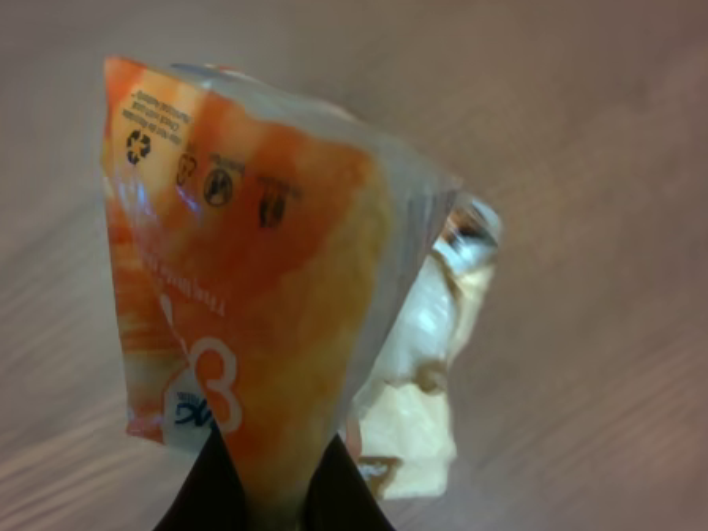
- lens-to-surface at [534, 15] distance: 37 centimeters
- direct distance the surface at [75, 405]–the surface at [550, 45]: 40 centimeters
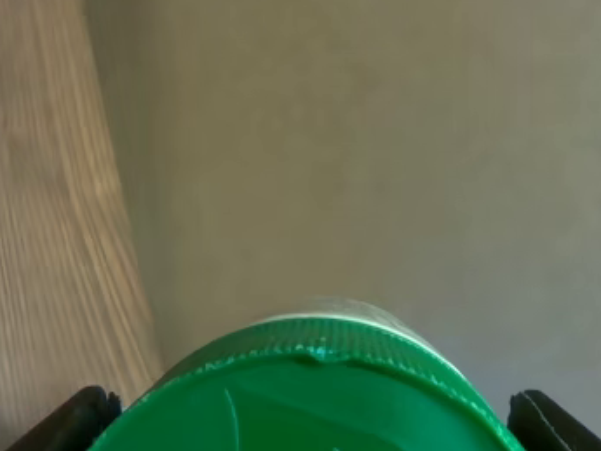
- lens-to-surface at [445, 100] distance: 30 centimeters
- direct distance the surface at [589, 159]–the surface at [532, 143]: 3 centimeters
